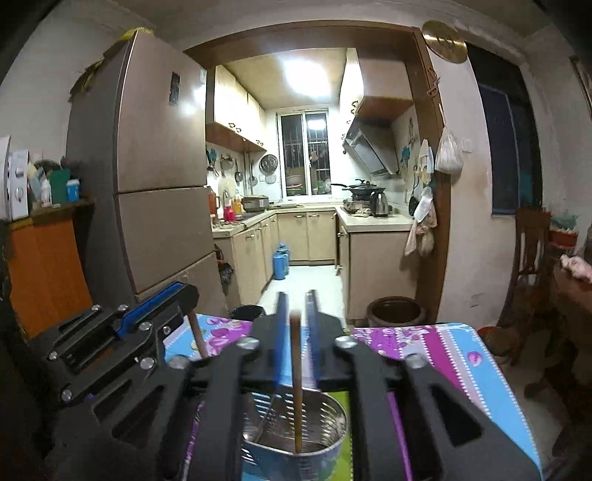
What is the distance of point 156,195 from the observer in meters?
0.734

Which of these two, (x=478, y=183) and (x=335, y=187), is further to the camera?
(x=335, y=187)

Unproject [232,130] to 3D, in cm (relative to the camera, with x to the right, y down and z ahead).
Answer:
(-61.4, -107.6, 189.1)

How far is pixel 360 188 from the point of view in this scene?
6.509 feet

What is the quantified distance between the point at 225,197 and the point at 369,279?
6.000 feet

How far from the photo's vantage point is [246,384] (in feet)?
0.211

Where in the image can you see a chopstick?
[296,388]

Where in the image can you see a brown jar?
(394,310)

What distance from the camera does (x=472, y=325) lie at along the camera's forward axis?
1.223 metres

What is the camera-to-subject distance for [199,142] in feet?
3.240

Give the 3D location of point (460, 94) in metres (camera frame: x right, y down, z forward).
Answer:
(0.988, -0.912, 0.872)

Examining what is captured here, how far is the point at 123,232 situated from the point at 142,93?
0.531 meters

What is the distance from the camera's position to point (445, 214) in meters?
1.089

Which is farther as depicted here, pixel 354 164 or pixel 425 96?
pixel 354 164

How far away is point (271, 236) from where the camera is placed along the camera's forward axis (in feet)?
8.740

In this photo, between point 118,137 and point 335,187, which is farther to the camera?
point 335,187

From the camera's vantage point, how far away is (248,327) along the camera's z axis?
52.3cm

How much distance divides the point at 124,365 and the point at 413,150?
6.014 ft

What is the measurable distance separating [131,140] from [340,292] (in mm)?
2156
